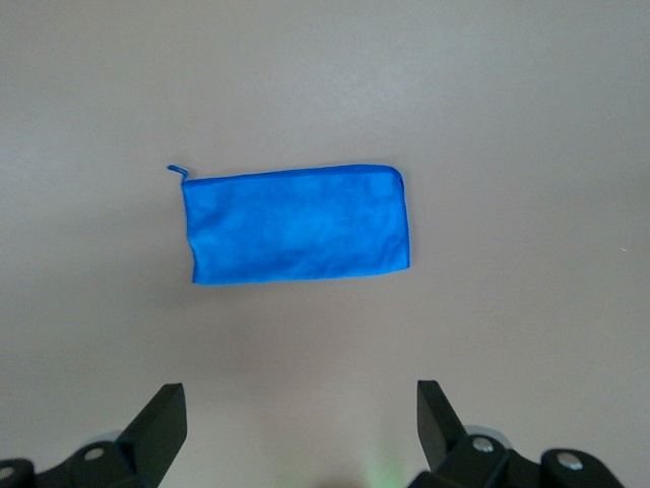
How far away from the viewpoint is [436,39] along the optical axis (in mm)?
469

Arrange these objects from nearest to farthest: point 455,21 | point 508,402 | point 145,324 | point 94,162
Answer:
1. point 455,21
2. point 94,162
3. point 145,324
4. point 508,402

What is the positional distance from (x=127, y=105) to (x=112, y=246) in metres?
0.186

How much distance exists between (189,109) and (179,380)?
0.388 meters

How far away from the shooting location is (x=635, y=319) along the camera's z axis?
57.8 cm

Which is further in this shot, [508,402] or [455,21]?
[508,402]

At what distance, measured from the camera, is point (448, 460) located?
100 millimetres

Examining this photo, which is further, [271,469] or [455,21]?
[271,469]

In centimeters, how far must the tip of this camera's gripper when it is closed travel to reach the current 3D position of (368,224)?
38.0

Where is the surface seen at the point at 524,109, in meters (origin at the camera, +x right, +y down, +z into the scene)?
(0.249, -0.173, 0.494)

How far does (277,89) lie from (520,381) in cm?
55.1

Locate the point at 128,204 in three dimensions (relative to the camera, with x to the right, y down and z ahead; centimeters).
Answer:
(-26.2, -5.4, 51.5)

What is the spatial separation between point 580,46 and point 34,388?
88.3 centimetres

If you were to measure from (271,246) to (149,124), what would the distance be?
0.216 m

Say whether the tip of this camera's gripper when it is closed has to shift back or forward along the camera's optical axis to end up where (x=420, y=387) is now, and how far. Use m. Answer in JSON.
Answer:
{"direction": "back", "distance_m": 0.024}

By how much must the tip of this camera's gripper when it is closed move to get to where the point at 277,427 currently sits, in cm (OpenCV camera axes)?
(-6.7, 22.5, 44.9)

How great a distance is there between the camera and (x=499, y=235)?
538mm

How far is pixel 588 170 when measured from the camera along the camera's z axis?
20.34 inches

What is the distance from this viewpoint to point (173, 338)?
56.7 centimetres

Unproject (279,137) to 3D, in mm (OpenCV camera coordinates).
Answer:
(-60, -137, 498)

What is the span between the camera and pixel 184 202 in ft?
1.691

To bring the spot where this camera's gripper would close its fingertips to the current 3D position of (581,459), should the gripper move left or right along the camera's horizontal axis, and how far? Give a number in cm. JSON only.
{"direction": "right", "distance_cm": 7.2}

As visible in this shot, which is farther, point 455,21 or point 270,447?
point 270,447

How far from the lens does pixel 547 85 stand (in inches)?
19.17

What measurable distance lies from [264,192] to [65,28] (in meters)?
0.297

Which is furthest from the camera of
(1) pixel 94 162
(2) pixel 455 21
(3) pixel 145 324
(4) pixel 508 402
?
(4) pixel 508 402

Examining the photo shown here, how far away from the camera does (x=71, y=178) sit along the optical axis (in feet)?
1.652
